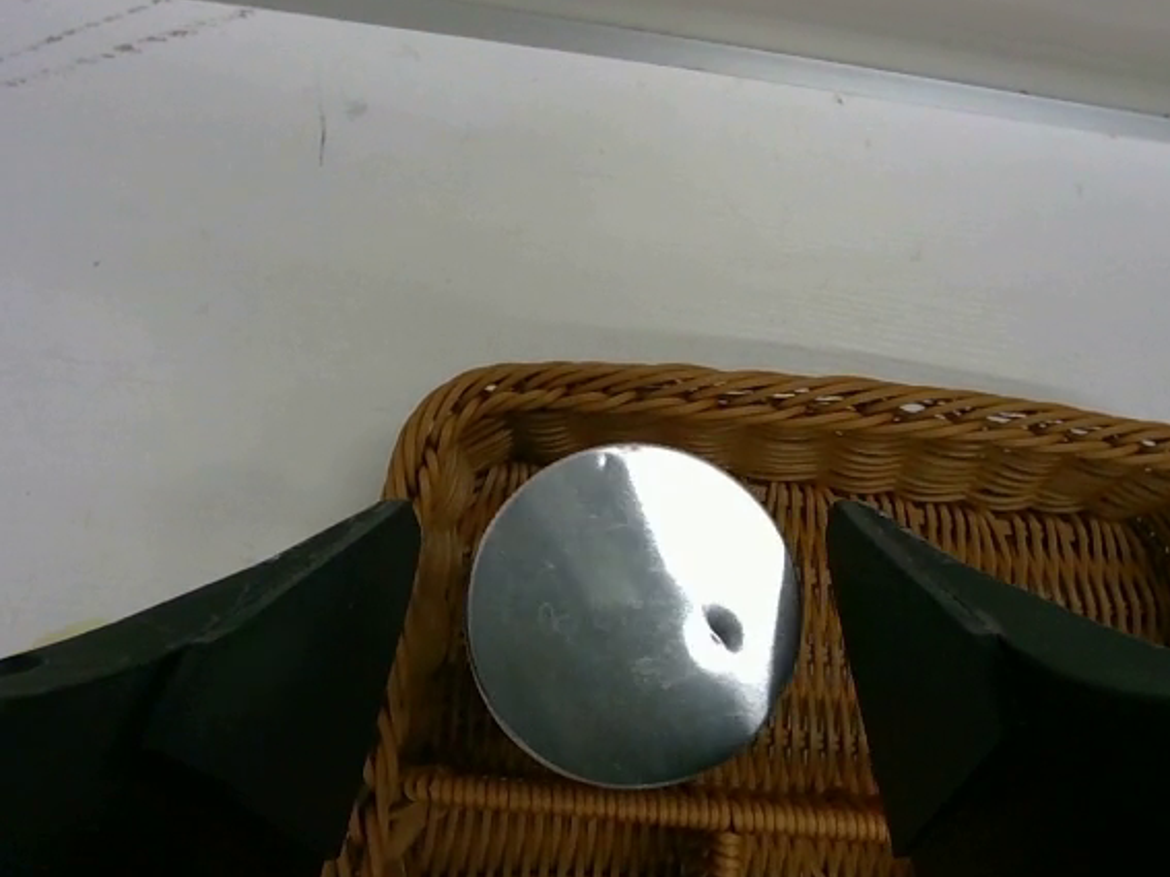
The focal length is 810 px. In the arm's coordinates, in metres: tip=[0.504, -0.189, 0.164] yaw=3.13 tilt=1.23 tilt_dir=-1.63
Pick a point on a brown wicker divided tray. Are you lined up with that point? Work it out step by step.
Brown wicker divided tray: at (1158, 531)
Spot straight below the gripper: (619, 519)
Offset right in the picture ≈ 0.212 m
Offset up in the picture ≈ 0.028 m
Picture right, in the arm's axes = (cos(yaw), sin(yaw)) = (cos(3.13), sin(3.13)) = (-1.000, 0.012)
Picture up, in the arm's axes = (-sin(yaw), cos(yaw)) = (-0.012, -1.000)
Move = offset right × picture right + offset up × picture up = 0.212 × (-1.000, 0.012) + 0.028 × (-0.012, -1.000) = (-0.212, -0.025) m
Target = tip + move = (0.504, -0.189) + (-0.212, -0.025) = (0.292, -0.214) m
Distance to move = √((-0.212)² + (-0.025)²) = 0.213 m
Lined up (within 0.02 m)? 0.213 ≥ 0.02, so no
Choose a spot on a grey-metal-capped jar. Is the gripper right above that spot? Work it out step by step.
Grey-metal-capped jar: at (634, 605)
Spot straight below the gripper: (619, 519)
Offset right in the picture ≈ 0.001 m
Offset up in the picture ≈ -0.017 m
Picture right, in the arm's axes = (cos(yaw), sin(yaw)) = (cos(3.13), sin(3.13)) = (-1.000, 0.012)
Picture up, in the arm's axes = (-sin(yaw), cos(yaw)) = (-0.012, -1.000)
Move = offset right × picture right + offset up × picture up = 0.001 × (-1.000, 0.012) + (-0.017) × (-0.012, -1.000) = (-0.001, 0.017) m
Target = tip + move = (0.504, -0.189) + (-0.001, 0.017) = (0.503, -0.172) m
Distance to move = √((-0.001)² + 0.017²) = 0.017 m
Lined up (within 0.02 m)? 0.017 < 0.02, so yes
